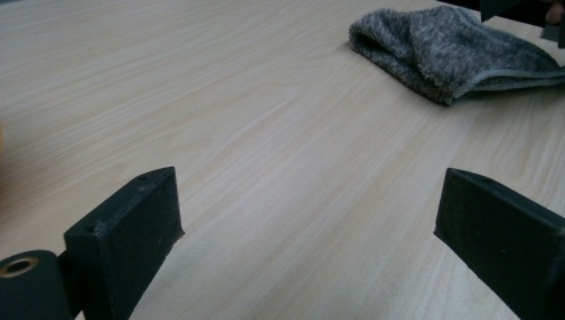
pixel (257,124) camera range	20.9 cm.
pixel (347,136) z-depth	20.4 cm.
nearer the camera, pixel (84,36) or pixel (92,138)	Pixel (92,138).
